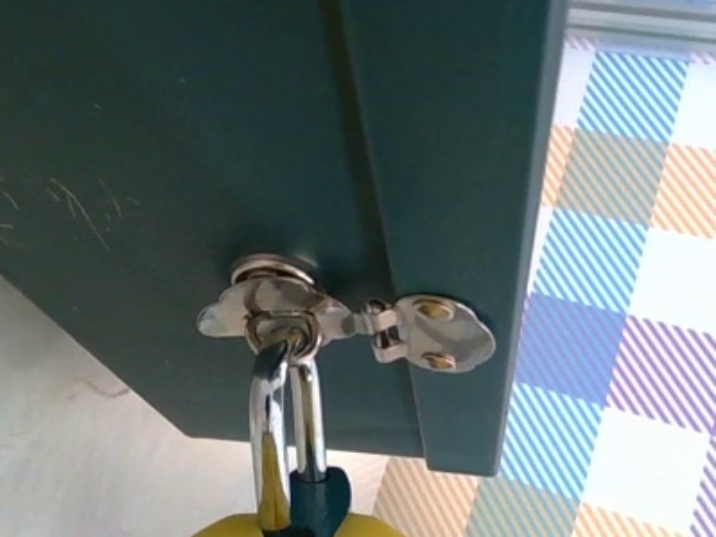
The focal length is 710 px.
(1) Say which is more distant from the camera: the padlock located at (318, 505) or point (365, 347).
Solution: Point (365, 347) is the farther one.
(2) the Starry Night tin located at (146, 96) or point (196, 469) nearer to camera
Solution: The Starry Night tin located at (146, 96), by the look of it.
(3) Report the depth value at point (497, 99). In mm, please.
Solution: It's roughly 60 millimetres from the lens.
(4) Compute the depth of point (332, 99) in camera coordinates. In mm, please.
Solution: About 64 millimetres.
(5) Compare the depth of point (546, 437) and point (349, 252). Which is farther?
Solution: Point (546, 437), it's more distant.
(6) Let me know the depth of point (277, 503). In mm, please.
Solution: 83 millimetres, roughly.
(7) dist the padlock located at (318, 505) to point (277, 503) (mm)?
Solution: About 6 millimetres, straight-line.
